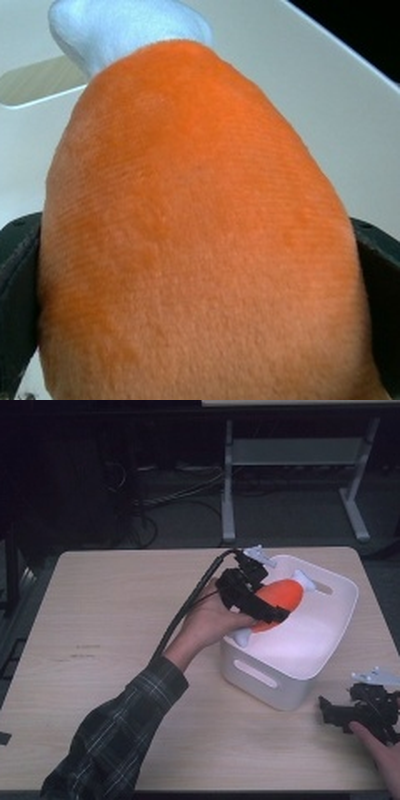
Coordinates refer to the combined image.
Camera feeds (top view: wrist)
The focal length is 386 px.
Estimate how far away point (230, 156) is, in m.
0.065
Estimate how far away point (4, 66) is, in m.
0.188
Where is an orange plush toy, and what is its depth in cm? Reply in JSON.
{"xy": [193, 239], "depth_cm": 5.9}
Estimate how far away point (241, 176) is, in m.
0.064
